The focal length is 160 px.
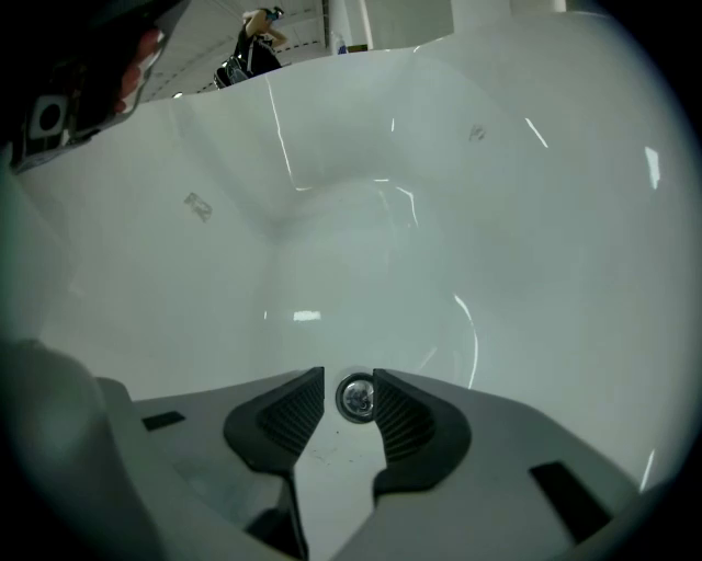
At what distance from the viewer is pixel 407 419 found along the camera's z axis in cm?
6.1

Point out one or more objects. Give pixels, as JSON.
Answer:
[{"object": "drain stopper", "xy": [355, 398]}]

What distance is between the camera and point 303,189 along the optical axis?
50.8 centimetres

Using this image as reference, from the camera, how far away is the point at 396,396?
7.3cm

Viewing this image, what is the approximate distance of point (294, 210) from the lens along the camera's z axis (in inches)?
18.25
